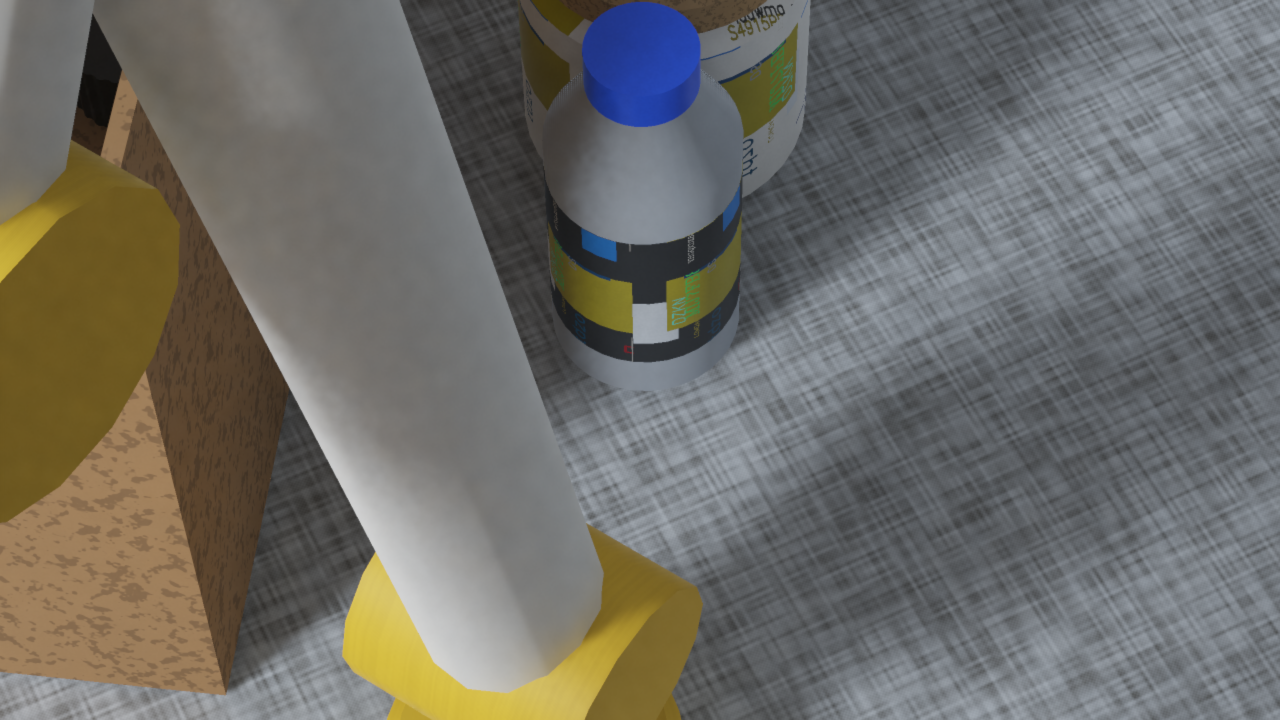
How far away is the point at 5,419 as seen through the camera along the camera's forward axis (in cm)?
50.8

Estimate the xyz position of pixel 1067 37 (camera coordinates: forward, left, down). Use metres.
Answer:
(1.020, -0.127, -0.096)

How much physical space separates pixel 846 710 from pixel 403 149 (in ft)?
1.24

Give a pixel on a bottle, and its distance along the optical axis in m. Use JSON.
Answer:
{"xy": [643, 204], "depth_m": 0.882}

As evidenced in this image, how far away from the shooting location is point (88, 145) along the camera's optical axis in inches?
39.25

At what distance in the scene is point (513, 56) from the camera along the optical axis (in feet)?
3.34

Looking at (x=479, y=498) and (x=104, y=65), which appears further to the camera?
(x=104, y=65)

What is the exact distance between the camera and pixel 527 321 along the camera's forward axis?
96.8 centimetres

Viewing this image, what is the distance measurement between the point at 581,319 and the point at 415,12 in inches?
5.51

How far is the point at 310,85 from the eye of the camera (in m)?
0.52

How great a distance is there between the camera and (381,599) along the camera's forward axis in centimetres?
79.0

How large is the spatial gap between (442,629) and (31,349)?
0.829ft

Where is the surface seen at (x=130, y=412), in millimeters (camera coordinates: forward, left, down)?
(785, 117, 12)

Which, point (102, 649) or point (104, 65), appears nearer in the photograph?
point (102, 649)

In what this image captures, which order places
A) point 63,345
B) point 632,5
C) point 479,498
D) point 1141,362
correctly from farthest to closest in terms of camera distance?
point 1141,362 > point 632,5 > point 479,498 > point 63,345

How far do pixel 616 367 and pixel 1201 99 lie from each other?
198mm

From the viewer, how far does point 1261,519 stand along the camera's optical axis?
0.93 m

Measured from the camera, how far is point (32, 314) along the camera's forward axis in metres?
0.50
